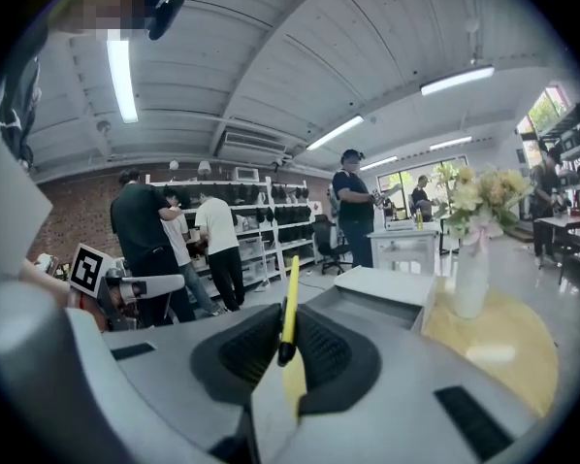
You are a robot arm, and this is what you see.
Operator: Is it point <194, 163> or point <379, 300> that's farther from the camera?
Robot: Point <194, 163>.
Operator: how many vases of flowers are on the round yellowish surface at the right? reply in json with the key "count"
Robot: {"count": 1}
Operator: Tell me the distance between the camera and the box at <387, 292>.
Robot: 0.30 metres.
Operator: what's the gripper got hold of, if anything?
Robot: it looks to be holding a slim yellow pen-like object with a black part.
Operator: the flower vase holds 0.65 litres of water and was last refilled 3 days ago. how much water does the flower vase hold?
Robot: the flower vase holds 0.65 litres of water.
Operator: Which of these is closer to the viewer: point <303, 145> or point <249, 140>?
Robot: Point <249, 140>.
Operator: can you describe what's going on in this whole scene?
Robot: it's a wide fisheye view of a bright workshop-like room with a white ceiling, strip lights, a brick wall and shelves full of dark items. several people are standing around, some of them gathered by the shelves. up close there's a gripper, a pale box and a vase of flowers on a round yellowish surface.
